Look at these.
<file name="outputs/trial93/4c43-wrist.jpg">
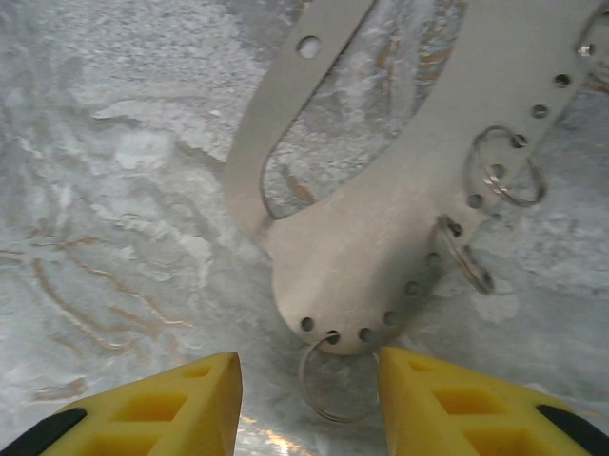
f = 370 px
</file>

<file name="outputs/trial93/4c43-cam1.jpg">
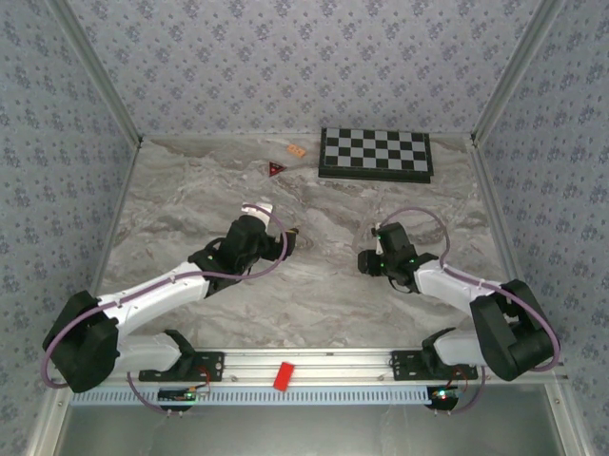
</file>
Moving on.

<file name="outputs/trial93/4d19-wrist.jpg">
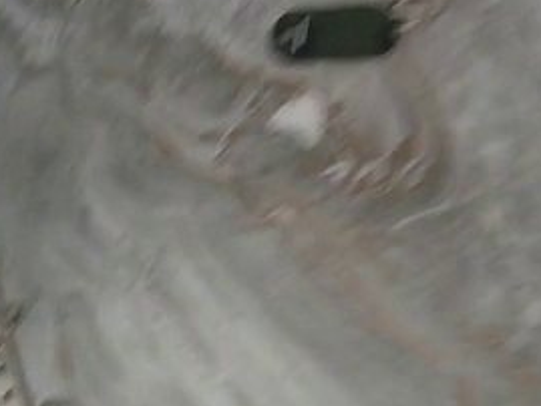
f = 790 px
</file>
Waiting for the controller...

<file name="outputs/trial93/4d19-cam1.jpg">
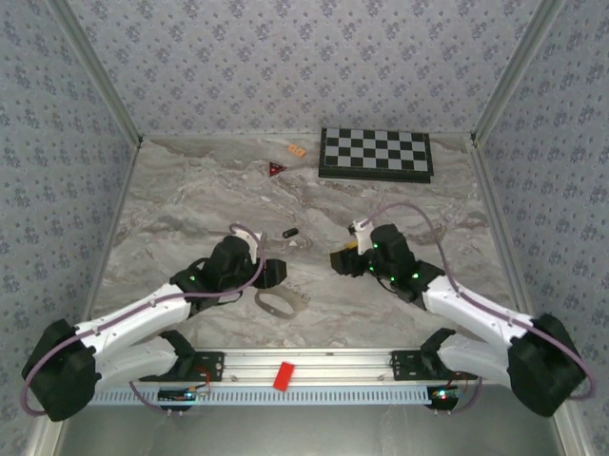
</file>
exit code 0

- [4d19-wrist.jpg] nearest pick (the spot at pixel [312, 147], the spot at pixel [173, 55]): the spot at pixel [312, 147]
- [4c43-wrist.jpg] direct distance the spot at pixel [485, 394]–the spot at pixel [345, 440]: 5.3 cm
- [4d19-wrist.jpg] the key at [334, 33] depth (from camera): 27.7 cm
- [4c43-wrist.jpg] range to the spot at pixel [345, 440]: 10.7 cm
